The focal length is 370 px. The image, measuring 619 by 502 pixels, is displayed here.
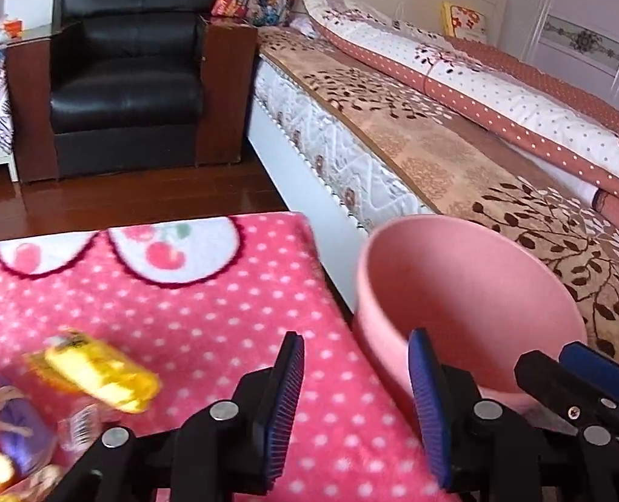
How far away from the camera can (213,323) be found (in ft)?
0.871

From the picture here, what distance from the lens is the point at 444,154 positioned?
1.906 ft

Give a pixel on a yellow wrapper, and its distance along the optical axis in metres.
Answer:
(103, 379), 0.165 metres

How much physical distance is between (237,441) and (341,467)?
0.150 meters

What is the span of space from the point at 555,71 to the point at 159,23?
2.739 meters

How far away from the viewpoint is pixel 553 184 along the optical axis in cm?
55.6

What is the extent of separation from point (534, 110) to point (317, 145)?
0.490 metres

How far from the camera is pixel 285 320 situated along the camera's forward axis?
0.903 ft

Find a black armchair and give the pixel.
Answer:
(130,64)

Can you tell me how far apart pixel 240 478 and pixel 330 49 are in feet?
4.403

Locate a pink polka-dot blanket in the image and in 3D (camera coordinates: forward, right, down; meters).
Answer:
(233, 306), at (0.280, -0.058, 0.042)

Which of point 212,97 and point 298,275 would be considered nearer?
point 298,275

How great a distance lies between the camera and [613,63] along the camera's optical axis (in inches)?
66.93

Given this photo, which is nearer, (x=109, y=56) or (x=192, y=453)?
(x=192, y=453)

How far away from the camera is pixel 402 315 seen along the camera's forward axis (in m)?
0.430

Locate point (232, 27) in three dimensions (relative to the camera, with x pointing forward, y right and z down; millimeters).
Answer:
(1058, -275, -730)

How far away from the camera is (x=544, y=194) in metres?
0.504

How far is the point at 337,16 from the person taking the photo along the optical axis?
1195mm

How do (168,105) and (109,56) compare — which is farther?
(109,56)

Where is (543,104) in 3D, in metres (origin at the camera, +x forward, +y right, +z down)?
(0.574, 0.442, -0.285)
